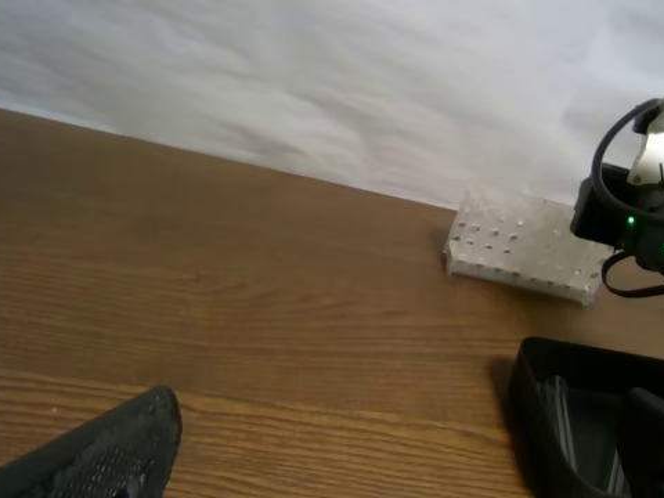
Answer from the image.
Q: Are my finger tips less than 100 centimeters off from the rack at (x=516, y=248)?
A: yes
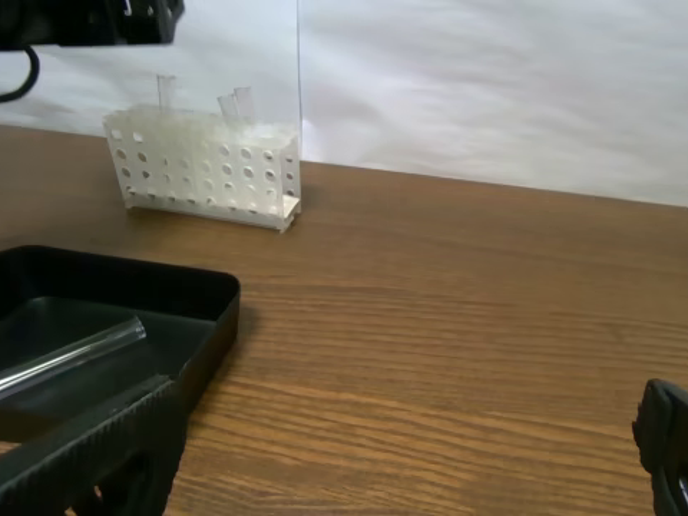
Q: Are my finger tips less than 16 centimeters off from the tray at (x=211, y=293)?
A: no
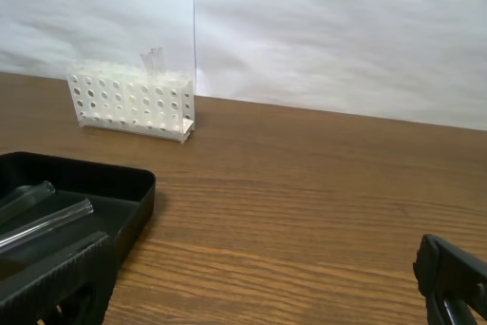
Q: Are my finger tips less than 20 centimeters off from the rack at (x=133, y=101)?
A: no
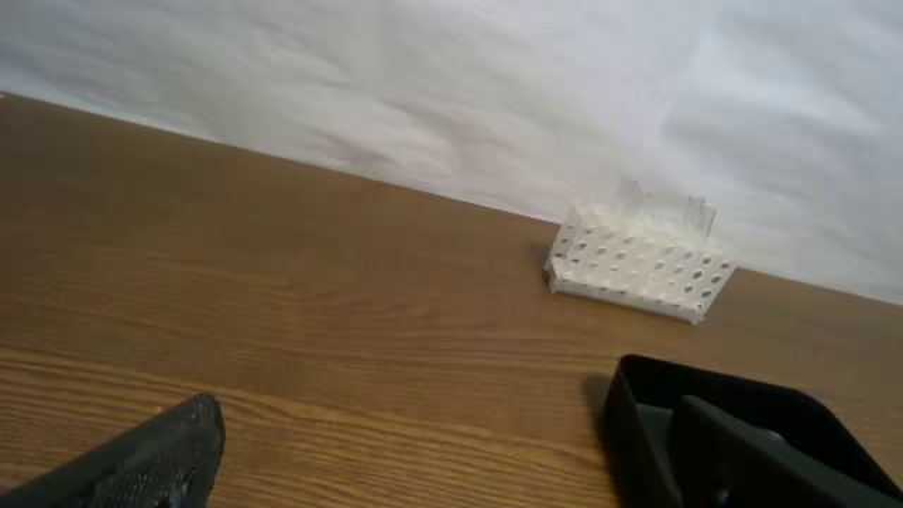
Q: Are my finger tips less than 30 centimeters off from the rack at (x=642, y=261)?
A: no
